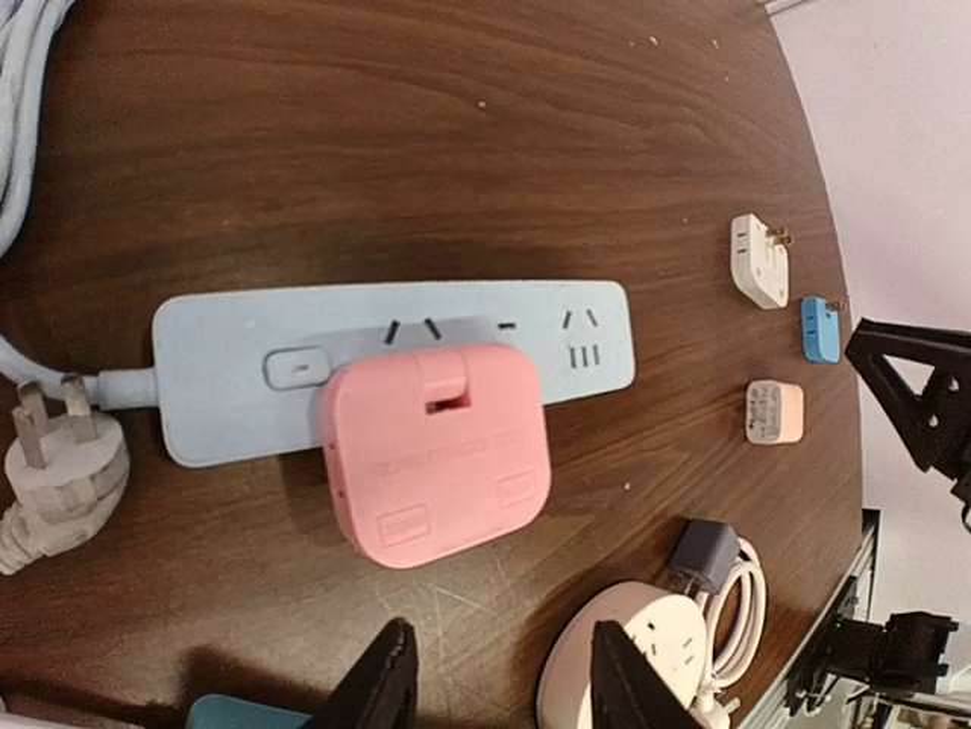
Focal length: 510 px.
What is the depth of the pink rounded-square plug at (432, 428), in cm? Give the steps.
Physical size ~ 5.6 cm
Edges: (419, 351), (455, 553)
Size in pixels = sqrt((455 - 419)**2 + (553 - 351)**2) = 205 px
Distance from the camera = focal length * physical size / size in pixels = 510 * 5.6 / 205 = 13.9 cm
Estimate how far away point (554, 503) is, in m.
0.216
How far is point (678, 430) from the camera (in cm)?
27.1
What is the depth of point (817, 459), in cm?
40.9
